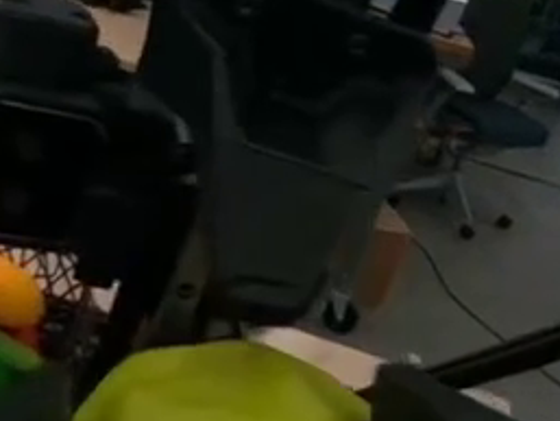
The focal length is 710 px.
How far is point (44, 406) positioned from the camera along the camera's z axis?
0.09 m

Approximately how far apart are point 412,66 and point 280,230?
63 millimetres

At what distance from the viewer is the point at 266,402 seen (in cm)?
10.2

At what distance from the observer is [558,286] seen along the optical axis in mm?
3062

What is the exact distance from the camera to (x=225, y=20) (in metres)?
0.15

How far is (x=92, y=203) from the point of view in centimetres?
19.4

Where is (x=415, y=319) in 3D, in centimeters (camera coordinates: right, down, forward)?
(45.4, 37.9, 250.2)

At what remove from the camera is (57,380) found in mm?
93

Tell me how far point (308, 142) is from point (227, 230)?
0.145 ft

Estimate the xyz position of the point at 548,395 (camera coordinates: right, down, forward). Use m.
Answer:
(0.854, 0.603, 2.385)

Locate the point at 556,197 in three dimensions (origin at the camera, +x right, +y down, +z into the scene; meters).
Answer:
(1.445, -0.055, 4.044)

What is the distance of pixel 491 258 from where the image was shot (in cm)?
312.7

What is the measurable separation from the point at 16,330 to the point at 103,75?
323mm

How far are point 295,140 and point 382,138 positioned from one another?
0.02 metres

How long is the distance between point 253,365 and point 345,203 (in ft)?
0.10

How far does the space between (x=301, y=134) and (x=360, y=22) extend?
0.082 feet

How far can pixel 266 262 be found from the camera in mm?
102

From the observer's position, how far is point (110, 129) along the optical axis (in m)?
0.19
